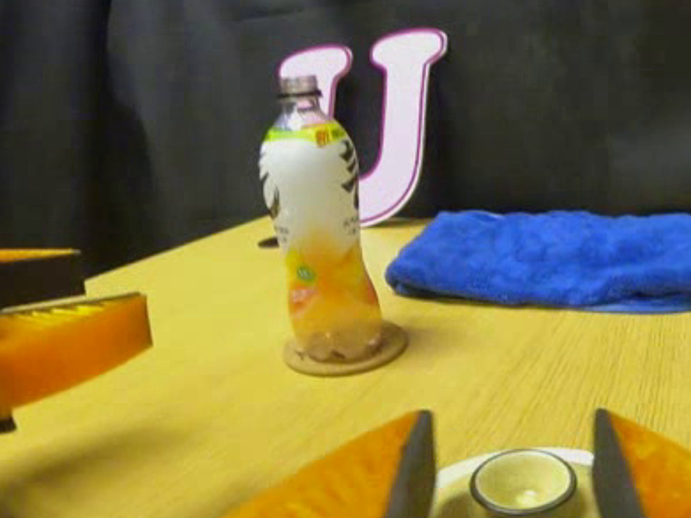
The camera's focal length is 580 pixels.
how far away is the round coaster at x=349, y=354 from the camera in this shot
40 cm.
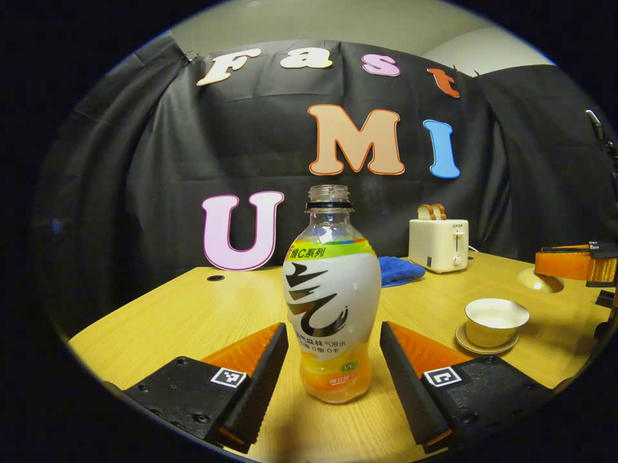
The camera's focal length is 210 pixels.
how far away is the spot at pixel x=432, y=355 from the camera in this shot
7 cm.
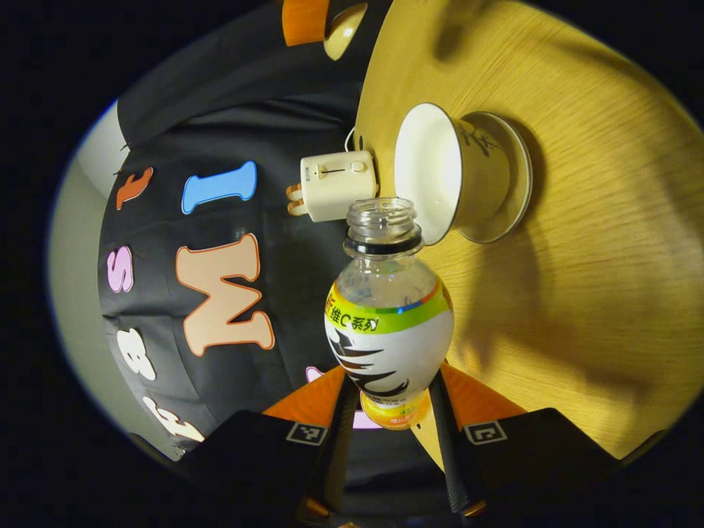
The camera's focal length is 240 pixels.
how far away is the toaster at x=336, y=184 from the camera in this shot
42 cm.
